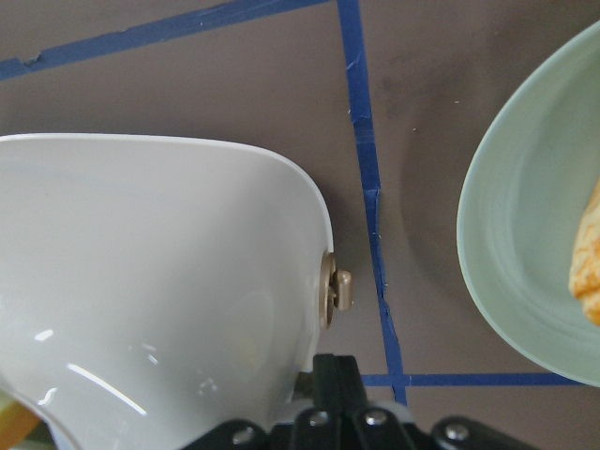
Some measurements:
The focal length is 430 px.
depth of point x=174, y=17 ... 8.7 inches.
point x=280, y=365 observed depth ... 8.0 inches.
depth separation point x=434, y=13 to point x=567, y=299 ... 1.6 inches.
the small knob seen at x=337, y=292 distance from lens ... 8.4 inches.
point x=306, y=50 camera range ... 8.5 inches.
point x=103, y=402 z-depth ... 7.8 inches.
